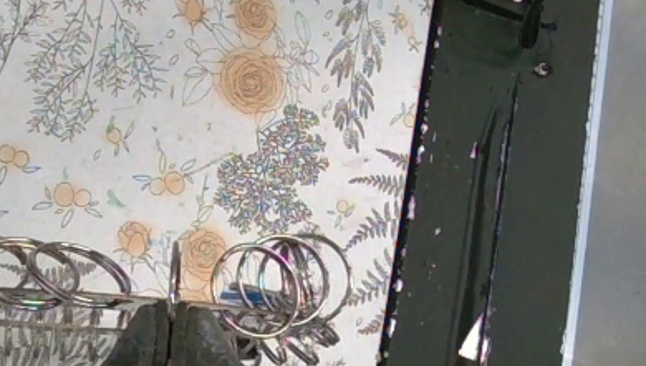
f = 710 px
- From this vantage point, how far off is pixel (506, 207)? Give it in centimeters.
= 47.5
- Pixel (322, 279) or pixel (560, 72), which one's closer?
= pixel (322, 279)
- Depth estimate for pixel (512, 275), please. Give it in centimeters.
= 46.7
- Determine whether pixel (413, 68) is positioned farther from the camera than pixel (143, 217). Return a boolean.
= True
